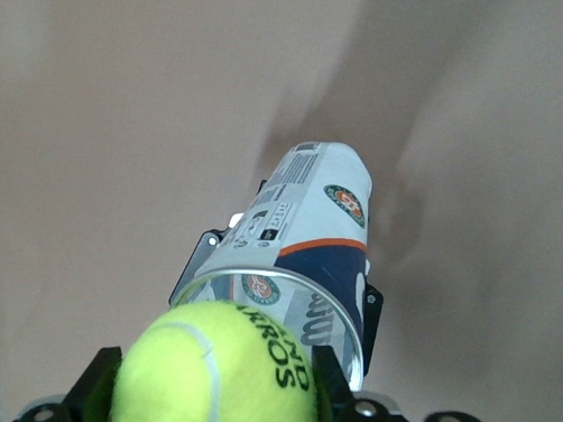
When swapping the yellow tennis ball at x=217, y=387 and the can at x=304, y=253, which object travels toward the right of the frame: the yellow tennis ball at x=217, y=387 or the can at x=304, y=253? The yellow tennis ball.
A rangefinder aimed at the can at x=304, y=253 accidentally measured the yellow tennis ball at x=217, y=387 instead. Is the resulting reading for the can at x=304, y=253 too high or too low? Too low.
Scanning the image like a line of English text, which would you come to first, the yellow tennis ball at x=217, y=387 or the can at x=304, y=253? The yellow tennis ball.
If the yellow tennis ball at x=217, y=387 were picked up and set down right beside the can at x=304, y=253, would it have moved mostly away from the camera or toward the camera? Away from the camera.
